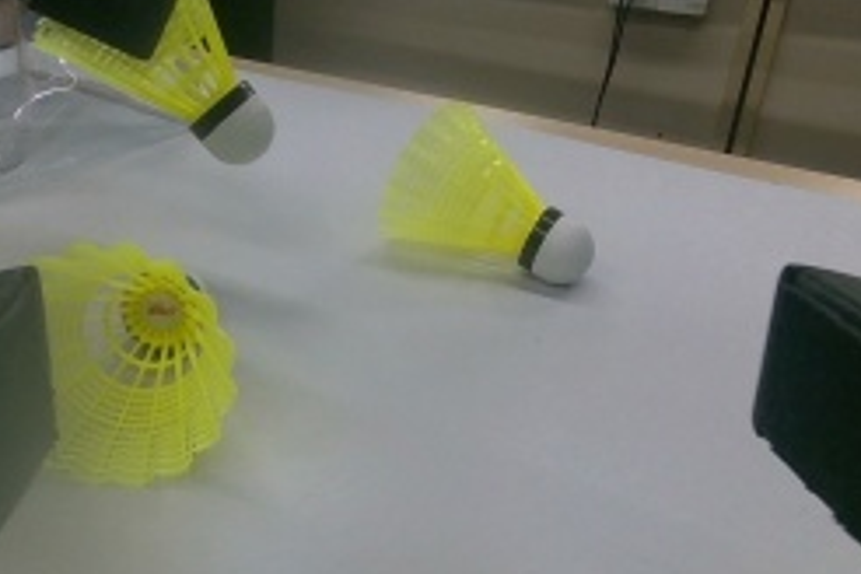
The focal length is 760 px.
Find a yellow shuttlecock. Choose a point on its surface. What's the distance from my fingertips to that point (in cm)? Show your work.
Where the fingertips would meet: at (395, 288), depth ≈ 11.2 cm
Yellow shuttlecock: at (138, 341), depth ≈ 23.5 cm
Forward = object depth − fingertip depth = 23.5 − 11.2 = 12.3 cm
Right of the fingertips ≈ -7.0 cm
Down from the fingertips ≈ 2.4 cm
Total distance = √(forward² + right² + down²) = √(12.3² + (-7.0)² + 2.4²) = 14.4 cm
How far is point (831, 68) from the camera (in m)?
1.323
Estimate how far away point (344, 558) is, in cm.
17.9
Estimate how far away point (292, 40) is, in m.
1.883
